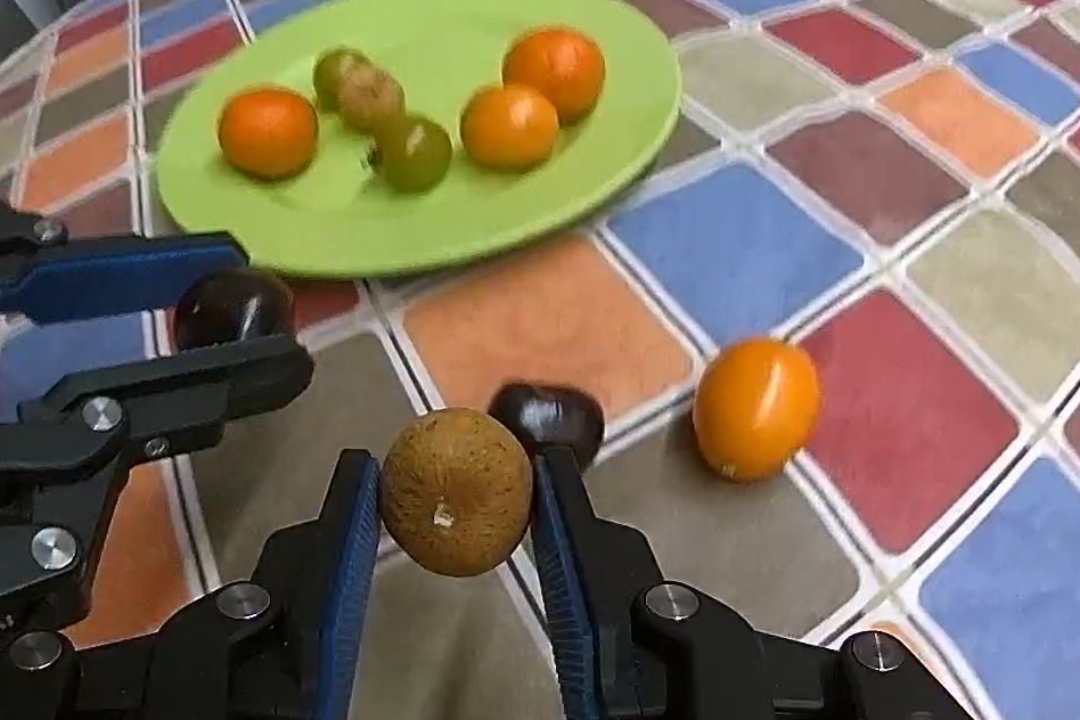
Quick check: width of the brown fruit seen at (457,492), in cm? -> I'd put it at 2.4cm.
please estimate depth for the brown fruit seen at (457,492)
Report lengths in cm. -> Its depth is about 10.4cm.
